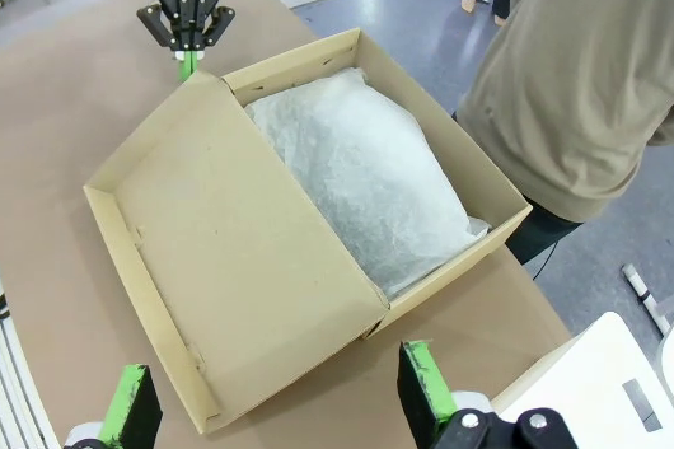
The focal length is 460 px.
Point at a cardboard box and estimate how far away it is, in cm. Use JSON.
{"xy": [248, 291], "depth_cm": 46.4}
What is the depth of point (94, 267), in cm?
53.9
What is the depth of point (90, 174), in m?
0.607
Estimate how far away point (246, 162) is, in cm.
49.2
